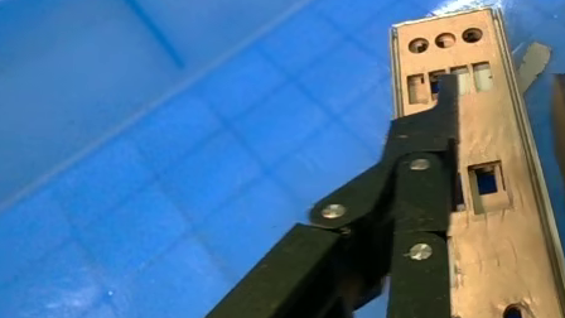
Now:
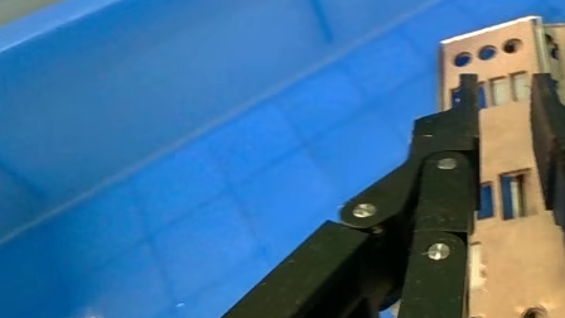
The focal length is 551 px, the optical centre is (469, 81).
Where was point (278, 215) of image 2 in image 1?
[126, 255]
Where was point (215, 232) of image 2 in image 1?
[58, 284]
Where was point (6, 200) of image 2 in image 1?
out of view
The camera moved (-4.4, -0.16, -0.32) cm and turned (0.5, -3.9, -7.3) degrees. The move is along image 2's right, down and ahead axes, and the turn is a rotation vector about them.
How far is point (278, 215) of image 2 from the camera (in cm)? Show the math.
Same point in image 1: (126, 255)
Lens distortion: small
Corrected for the turn = (126, 255) rotated by (-0.5, 3.9, 7.3) degrees = (157, 212)
Shift in x = 157 − 278 = -121 px
Pixels from centre = 157 − 469 = -312 px
Depth = (focal length × move right − pixels from centre × move ahead) ÷ shift = (551 × (-4.4) − (-312) × (-0.32)) ÷ (-121) = (-2424.4 − 99.84) ÷ (-121) = -2524.24 ÷ (-121) = 20.9 cm
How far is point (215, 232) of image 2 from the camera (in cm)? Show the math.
Same point in image 1: (58, 284)
Lens distortion: small
Corrected for the turn = (58, 284) rotated by (-0.5, 3.9, 7.3) degrees = (91, 230)
Shift in x = 91 − 215 = -124 px
Pixels from centre = 91 − 469 = -378 px
Depth = (focal length × move right − pixels from centre × move ahead) ÷ shift = (551 × (-4.4) − (-378) × (-0.32)) ÷ (-124) = (-2424.4 − 120.96) ÷ (-124) = -2545.36 ÷ (-124) = 20.5 cm
